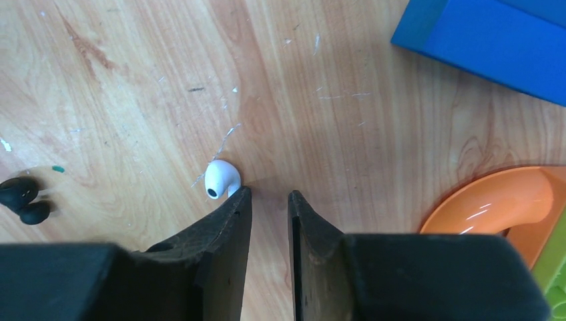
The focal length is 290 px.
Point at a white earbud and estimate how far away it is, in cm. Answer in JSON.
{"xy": [223, 180], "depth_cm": 14.0}
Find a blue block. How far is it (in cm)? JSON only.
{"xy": [498, 38], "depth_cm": 8.6}
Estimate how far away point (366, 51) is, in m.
0.118
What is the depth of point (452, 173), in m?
0.143
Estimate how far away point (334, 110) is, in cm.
13.0
